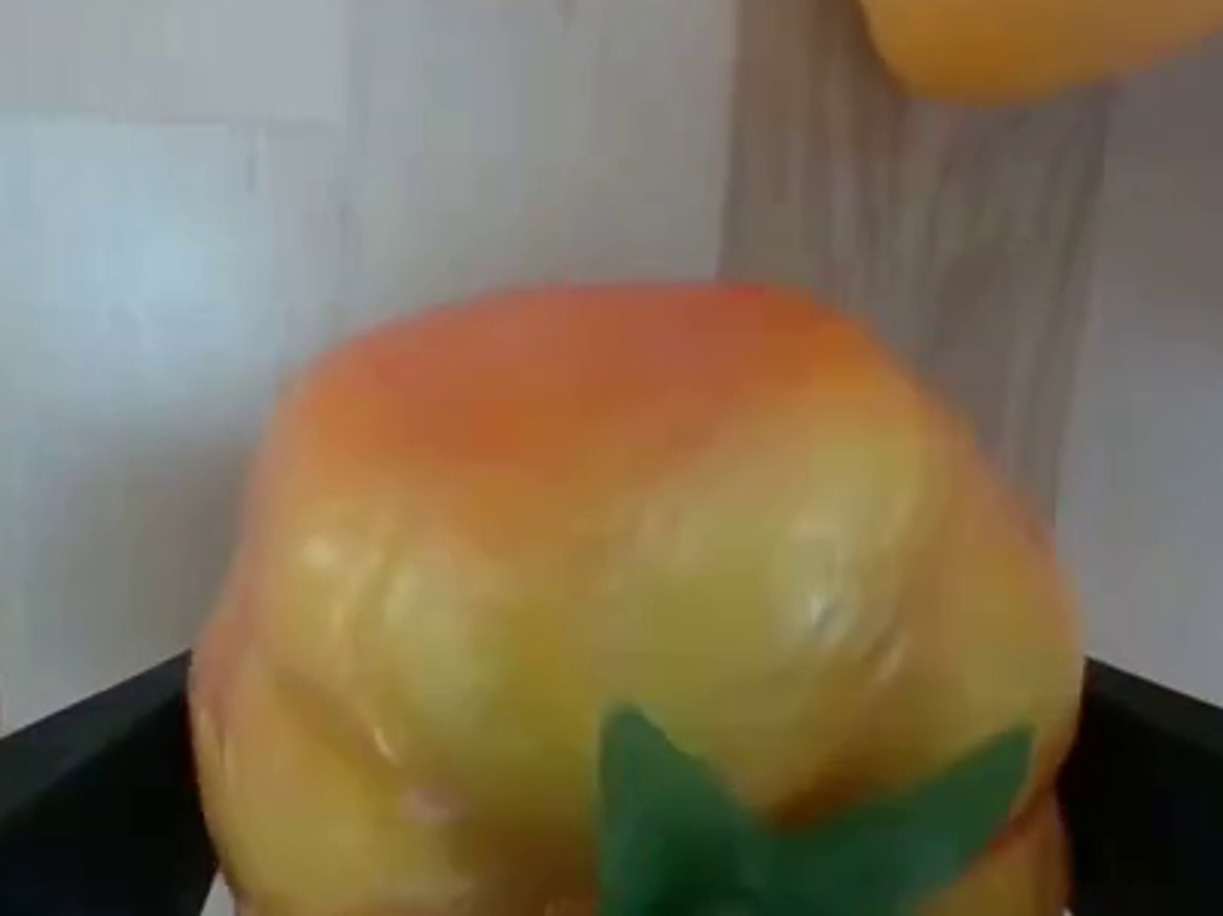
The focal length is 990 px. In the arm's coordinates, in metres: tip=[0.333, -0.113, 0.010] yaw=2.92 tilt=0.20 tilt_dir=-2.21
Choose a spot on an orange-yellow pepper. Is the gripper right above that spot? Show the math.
Orange-yellow pepper: at (646, 677)
Going straight down, the gripper lands at: (620, 690)
Offset right in the picture ≈ -0.006 m (measured in the arm's xy plane; from this camera angle, the point appears right of the landing spot)
Offset up in the picture ≈ 0.016 m
Picture right, in the arm's axes = (cos(yaw), sin(yaw)) = (cos(2.92), sin(2.92)) = (-0.976, 0.220)
Picture up, in the arm's axes = (-sin(yaw), cos(yaw)) = (-0.220, -0.976)
Move = offset right · picture right + offset up · picture up = -0.006 · (-0.976, 0.220) + 0.016 · (-0.220, -0.976) = (0.002, -0.017) m
Target = tip + move = (0.333, -0.113) + (0.002, -0.017) = (0.335, -0.130) m
Length of the move = √(0.002² + (-0.017)²) = 0.017 m
Lined up (within 0.02 m)? 0.017 < 0.02, so yes
